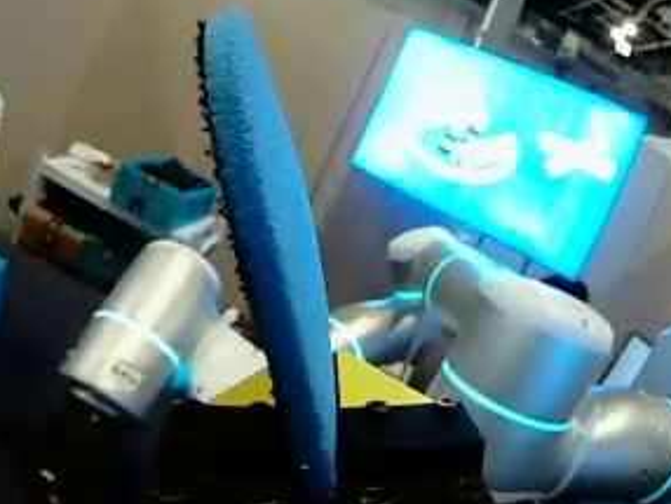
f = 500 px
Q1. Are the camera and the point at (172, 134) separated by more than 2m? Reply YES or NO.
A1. YES.

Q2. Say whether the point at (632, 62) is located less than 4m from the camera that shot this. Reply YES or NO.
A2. NO.

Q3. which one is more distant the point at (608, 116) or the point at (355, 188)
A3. The point at (355, 188).

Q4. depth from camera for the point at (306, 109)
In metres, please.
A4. 2.27m.

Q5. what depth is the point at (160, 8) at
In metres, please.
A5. 2.33m.

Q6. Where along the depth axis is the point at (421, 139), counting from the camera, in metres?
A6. 1.92m.

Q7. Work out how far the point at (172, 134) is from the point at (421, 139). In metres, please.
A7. 1.32m.

